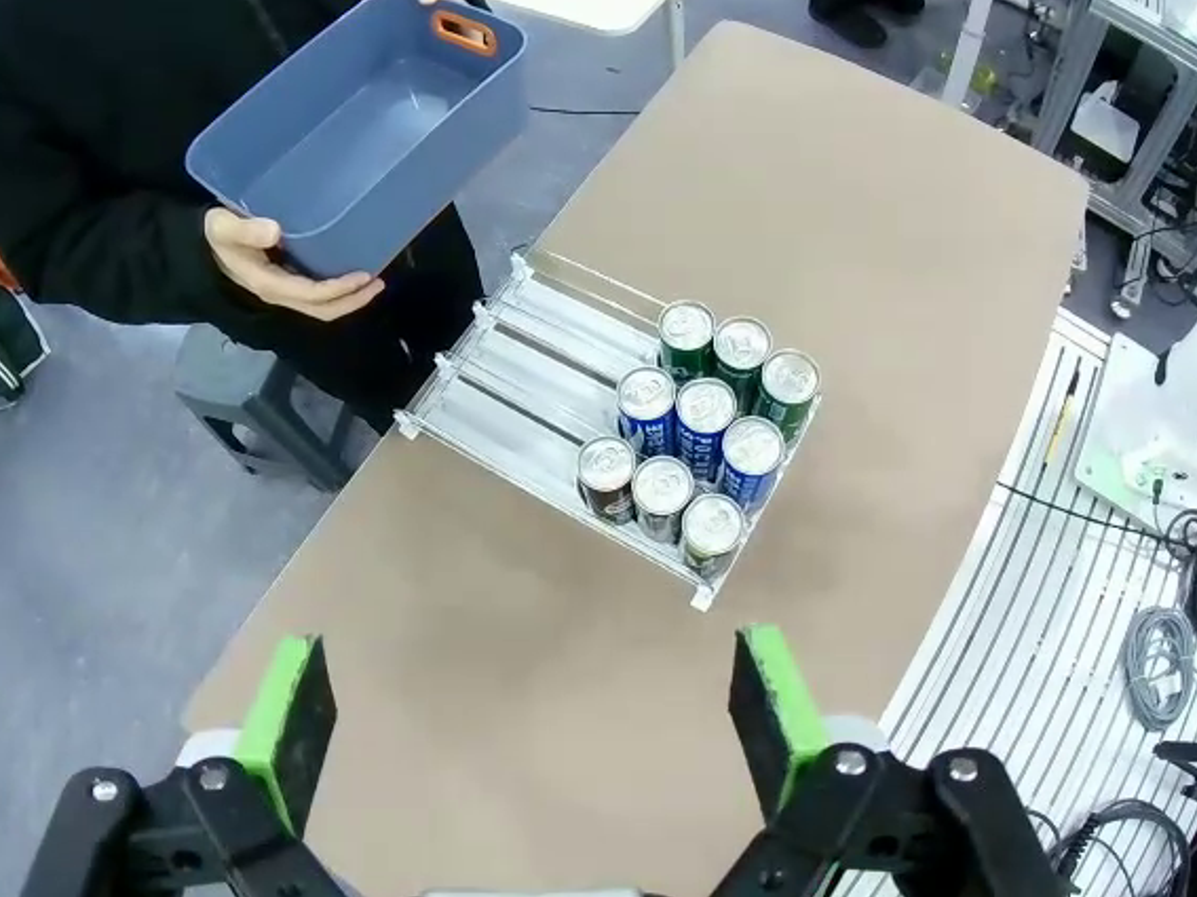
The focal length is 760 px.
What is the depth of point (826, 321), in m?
0.793
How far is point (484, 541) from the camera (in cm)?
76.3
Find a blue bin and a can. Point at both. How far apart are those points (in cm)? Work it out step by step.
Blue bin: pixel (364, 134), depth: about 68.0 cm
Can: pixel (663, 482), depth: about 62.8 cm
Difference across the image: about 42.2 cm
Depth difference = 68.0 - 62.8 = 5.2 cm
Total distance = sqrt(difference across the image^2 + depth difference^2) = sqrt(42.2^2 + 5.2^2) = 42.5 cm
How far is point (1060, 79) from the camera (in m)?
1.408
